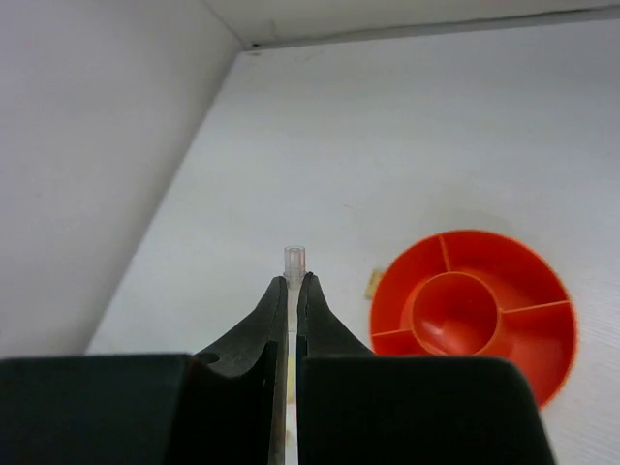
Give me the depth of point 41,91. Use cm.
57.3 cm.
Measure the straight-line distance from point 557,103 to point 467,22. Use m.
0.184 m.
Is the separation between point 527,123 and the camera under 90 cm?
Yes.
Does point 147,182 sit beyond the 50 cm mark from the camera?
Yes.
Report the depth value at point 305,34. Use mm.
686 mm.
